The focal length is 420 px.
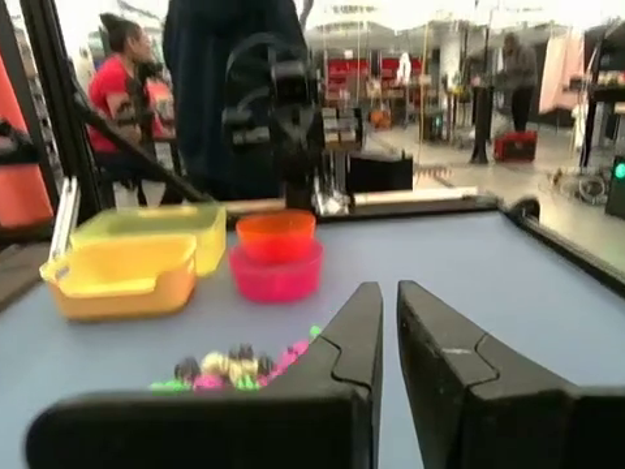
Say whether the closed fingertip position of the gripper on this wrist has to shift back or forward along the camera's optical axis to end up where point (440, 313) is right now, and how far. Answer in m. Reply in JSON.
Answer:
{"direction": "back", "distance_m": 0.026}

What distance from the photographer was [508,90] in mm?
2885

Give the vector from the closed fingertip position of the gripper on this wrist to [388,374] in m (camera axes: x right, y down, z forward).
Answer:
(0.043, 0.097, 0.233)

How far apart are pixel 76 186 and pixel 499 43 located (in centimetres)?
302.5

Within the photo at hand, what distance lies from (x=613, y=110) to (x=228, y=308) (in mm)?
2696

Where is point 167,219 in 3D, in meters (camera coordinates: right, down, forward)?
(-0.228, -0.024, 0.690)

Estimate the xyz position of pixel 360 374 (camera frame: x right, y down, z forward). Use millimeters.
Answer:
(7, 21, 61)

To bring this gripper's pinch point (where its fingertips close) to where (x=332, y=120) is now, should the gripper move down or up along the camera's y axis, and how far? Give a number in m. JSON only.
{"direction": "up", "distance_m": 0.175}

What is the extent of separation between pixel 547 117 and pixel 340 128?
9.399 ft

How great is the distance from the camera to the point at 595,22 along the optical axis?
8.228ft

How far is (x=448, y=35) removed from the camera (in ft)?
10.047

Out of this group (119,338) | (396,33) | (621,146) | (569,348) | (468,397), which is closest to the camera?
(468,397)

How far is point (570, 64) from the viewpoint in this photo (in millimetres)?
2541

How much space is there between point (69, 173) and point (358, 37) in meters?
2.827

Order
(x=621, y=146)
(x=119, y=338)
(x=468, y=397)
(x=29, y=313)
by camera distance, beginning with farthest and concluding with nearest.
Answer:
(x=621, y=146) → (x=29, y=313) → (x=119, y=338) → (x=468, y=397)

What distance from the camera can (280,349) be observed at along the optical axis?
15.31 inches

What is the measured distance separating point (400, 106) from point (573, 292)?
10.034 feet

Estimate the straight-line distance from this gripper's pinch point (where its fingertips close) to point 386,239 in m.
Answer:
0.515

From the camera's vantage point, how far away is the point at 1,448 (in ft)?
1.020

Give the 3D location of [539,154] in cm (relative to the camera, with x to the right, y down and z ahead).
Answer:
(175.8, -62.0, 310.7)

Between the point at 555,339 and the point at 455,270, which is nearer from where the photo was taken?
the point at 555,339

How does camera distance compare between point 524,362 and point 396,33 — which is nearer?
point 524,362

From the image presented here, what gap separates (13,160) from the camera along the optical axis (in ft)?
2.644

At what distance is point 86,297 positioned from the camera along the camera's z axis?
473 millimetres

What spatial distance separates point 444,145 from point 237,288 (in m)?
3.118

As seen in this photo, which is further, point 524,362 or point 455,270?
point 455,270

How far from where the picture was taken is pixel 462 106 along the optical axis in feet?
10.373
